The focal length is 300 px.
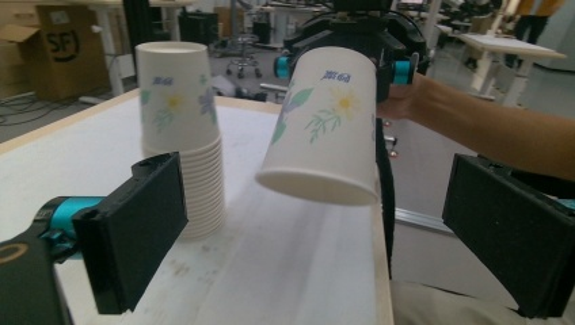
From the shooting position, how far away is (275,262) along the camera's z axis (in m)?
0.284

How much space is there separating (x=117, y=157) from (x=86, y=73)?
2369 mm

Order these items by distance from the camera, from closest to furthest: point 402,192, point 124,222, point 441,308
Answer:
point 124,222, point 441,308, point 402,192

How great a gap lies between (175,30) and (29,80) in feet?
3.911

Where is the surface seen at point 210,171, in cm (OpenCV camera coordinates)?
(-7.1, 0.8, 27.3)

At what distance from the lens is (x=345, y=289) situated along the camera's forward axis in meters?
0.263

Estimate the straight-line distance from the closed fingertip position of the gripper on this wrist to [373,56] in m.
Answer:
0.128

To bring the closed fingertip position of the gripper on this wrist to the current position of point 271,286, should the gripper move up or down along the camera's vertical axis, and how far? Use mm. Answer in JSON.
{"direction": "down", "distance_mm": 102}

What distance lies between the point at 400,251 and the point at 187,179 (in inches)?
43.76

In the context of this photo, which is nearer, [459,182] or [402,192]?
[459,182]

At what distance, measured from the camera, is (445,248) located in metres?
1.191

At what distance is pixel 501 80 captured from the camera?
3.039 meters

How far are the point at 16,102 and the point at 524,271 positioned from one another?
2942mm

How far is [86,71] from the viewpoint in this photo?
2267 mm

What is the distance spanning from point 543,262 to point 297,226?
0.277m

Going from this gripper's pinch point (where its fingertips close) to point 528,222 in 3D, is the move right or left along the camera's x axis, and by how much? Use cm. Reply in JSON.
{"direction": "right", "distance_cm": 4.3}

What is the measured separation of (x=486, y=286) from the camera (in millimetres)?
1029

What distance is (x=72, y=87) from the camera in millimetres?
2207

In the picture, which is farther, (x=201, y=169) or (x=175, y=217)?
(x=201, y=169)

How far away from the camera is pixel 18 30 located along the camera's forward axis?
1.939 metres

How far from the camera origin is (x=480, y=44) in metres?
2.442

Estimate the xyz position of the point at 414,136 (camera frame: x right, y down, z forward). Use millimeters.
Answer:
(979, -207, 2272)

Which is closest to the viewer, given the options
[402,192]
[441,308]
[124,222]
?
[124,222]

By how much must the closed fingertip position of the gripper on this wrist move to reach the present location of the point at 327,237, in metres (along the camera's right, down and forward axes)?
(0.034, 0.074, 0.206)

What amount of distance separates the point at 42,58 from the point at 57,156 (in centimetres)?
224.7

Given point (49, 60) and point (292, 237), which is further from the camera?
point (49, 60)

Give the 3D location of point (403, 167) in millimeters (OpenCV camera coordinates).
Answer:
(714, 28, 1813)
